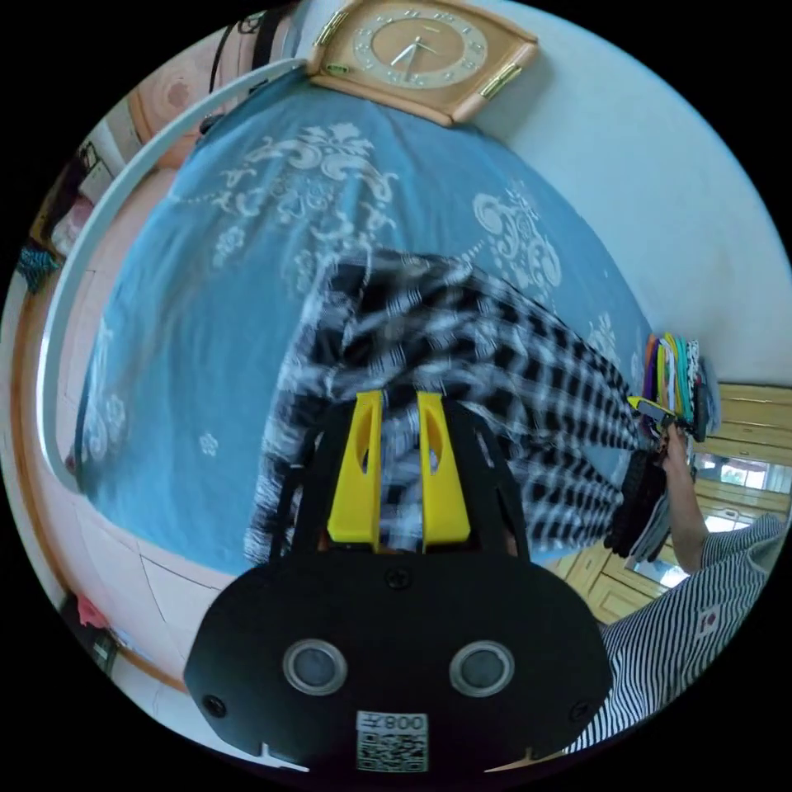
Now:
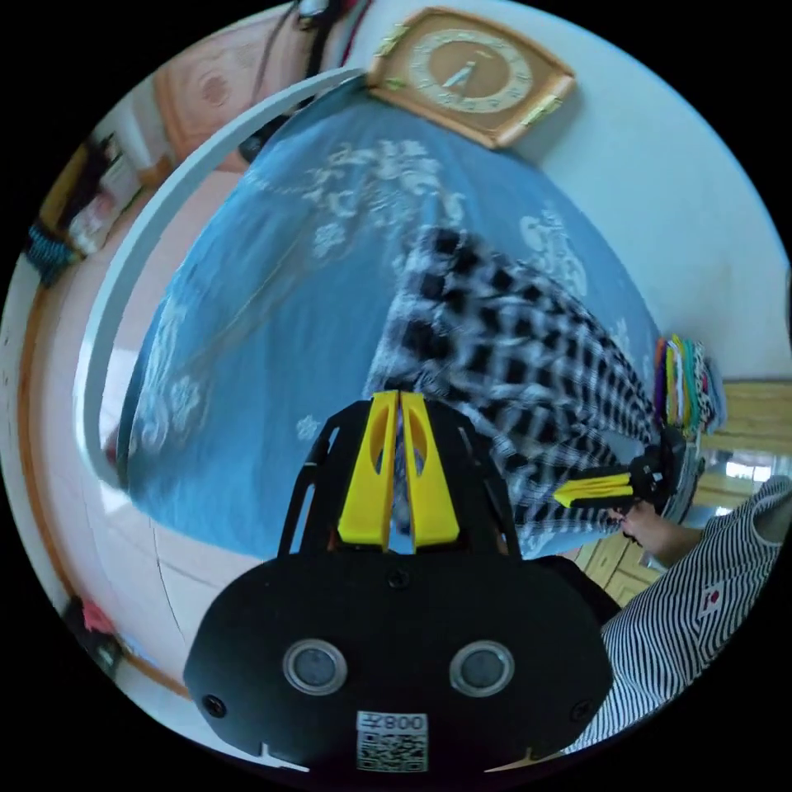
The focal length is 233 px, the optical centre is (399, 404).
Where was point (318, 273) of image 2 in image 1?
[217, 283]
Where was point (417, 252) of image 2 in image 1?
[328, 247]
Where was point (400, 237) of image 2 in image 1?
[308, 230]
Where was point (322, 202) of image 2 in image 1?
[229, 205]
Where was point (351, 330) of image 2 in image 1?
[244, 341]
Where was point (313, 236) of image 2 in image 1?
[215, 243]
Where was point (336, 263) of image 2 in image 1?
[234, 270]
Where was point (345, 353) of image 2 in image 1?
[239, 366]
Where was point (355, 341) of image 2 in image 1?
[248, 353]
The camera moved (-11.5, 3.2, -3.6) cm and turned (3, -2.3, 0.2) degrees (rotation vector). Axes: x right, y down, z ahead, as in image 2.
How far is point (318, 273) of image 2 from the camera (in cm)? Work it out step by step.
In image 1: (217, 283)
Lens distortion: too large to triangulate
Depth: about 26.8 cm
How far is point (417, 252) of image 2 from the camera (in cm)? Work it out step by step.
In image 1: (328, 247)
Lens distortion: too large to triangulate
Depth: about 30.0 cm
